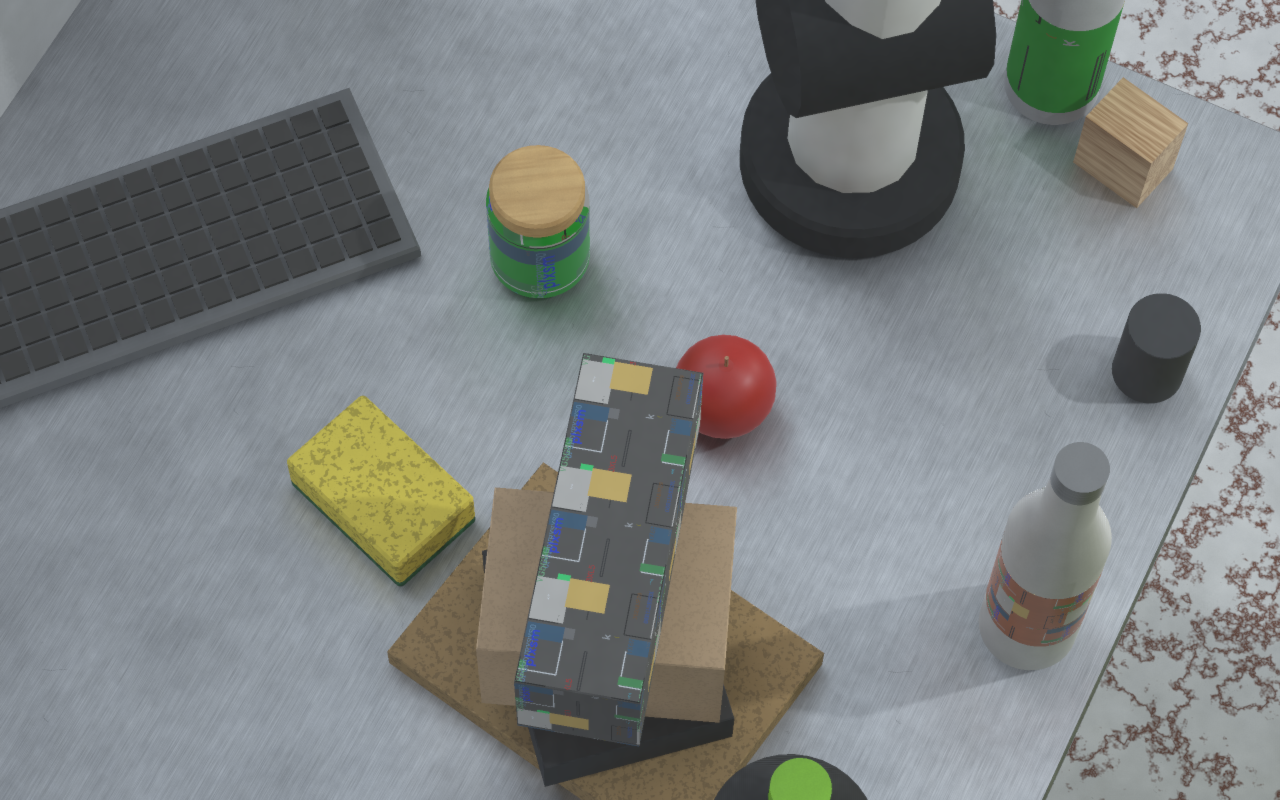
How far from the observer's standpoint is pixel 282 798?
1.781 meters

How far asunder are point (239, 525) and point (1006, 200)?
0.537 metres

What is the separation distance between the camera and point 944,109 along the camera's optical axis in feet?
6.397

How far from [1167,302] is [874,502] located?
0.716ft

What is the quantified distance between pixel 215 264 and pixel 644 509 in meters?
0.418

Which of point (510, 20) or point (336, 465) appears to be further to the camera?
point (510, 20)

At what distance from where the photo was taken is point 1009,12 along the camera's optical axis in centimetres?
289.8

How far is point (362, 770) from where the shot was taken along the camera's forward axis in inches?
70.44

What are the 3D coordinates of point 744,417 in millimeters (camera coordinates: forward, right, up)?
(1845, 64, -11)

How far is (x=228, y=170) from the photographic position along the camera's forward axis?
1945 millimetres

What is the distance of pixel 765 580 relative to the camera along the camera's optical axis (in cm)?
184.4

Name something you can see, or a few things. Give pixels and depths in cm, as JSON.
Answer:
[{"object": "box", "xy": [609, 550], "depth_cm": 162.3}, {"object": "keyboard", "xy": [192, 243], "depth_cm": 192.2}]

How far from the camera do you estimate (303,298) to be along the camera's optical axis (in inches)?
75.68

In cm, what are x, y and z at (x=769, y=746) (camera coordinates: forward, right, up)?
(179.8, 7.7, -20.6)

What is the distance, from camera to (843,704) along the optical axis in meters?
1.810

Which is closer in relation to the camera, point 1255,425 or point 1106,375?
point 1106,375

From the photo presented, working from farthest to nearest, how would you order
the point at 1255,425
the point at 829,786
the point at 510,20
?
the point at 1255,425
the point at 510,20
the point at 829,786

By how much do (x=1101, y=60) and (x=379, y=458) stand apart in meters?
0.527
